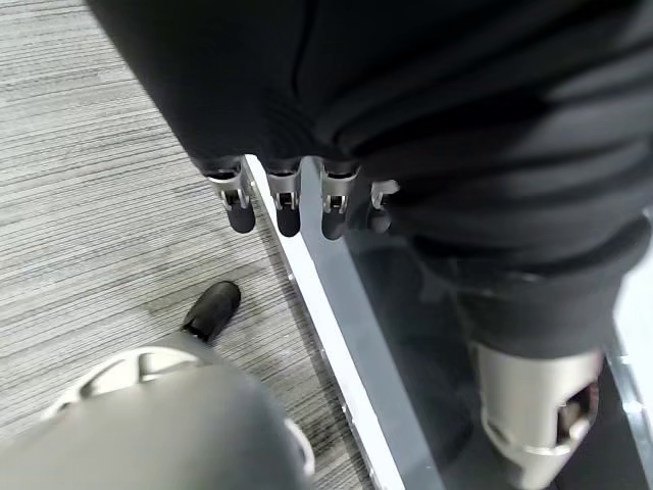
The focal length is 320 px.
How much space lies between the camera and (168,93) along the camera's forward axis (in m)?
0.067

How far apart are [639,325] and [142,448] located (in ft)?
0.872

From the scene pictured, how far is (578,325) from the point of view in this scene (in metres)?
0.079

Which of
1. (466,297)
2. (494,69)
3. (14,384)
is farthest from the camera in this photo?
(14,384)

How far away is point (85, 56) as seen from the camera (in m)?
0.554

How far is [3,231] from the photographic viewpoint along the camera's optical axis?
1.641ft

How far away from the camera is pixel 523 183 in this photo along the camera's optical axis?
0.053m

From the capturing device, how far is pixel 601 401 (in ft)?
0.712

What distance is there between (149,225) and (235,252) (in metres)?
0.154

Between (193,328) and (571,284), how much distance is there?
0.531 m

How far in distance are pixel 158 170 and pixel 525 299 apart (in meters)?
0.650

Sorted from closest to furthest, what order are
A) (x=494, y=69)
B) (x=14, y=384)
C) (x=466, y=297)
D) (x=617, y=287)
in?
(x=494, y=69)
(x=617, y=287)
(x=466, y=297)
(x=14, y=384)

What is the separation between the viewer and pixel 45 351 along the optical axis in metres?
0.508

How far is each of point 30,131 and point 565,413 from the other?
770mm

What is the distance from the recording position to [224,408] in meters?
0.095

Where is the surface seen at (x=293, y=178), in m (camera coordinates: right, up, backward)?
(-0.016, 0.039, -0.137)

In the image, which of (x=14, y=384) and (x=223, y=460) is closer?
(x=223, y=460)

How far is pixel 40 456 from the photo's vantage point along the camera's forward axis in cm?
7.8

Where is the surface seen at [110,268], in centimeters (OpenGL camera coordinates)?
(-37.8, -0.3, -54.6)

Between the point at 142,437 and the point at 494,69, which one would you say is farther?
the point at 142,437

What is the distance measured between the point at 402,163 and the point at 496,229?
23mm

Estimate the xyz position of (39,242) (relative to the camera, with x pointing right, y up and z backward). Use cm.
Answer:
(-47.5, 4.1, -51.5)

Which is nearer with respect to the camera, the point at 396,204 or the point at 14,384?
the point at 396,204
